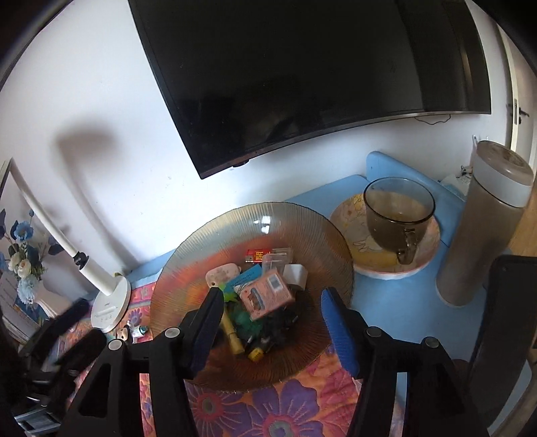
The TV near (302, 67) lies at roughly 21.3 cm from the camera.
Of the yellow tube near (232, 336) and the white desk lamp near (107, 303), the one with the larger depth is the white desk lamp.
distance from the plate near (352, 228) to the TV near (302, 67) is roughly 26.5 cm
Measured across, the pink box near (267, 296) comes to 5.9 cm.
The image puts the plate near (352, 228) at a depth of 32.8 cm.
